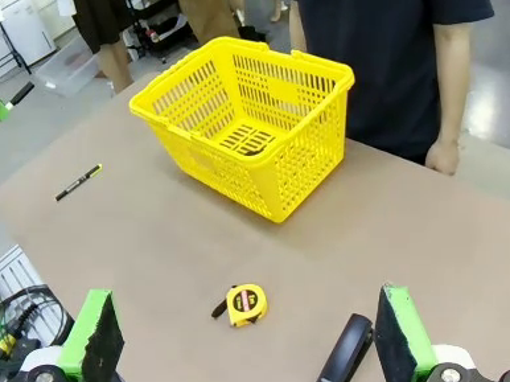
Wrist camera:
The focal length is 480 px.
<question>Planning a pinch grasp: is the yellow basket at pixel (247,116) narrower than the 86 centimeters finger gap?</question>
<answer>yes</answer>
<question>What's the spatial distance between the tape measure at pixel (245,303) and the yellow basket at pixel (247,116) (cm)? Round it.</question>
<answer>Best guess: 46 centimeters.</answer>
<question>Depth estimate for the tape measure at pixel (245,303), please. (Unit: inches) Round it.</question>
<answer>It's 27 inches away.</answer>
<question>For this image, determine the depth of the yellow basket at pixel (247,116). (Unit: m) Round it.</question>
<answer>It's 1.03 meters away.</answer>
